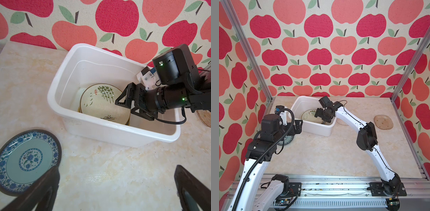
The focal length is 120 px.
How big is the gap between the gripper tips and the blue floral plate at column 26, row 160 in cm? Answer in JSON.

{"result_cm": 34.8}

